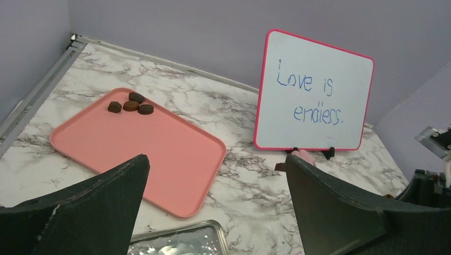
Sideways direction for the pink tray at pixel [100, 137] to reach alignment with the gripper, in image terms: right.
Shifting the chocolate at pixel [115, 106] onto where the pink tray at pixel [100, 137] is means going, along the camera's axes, 7 mm to the left, 67 mm down and 45 mm back.
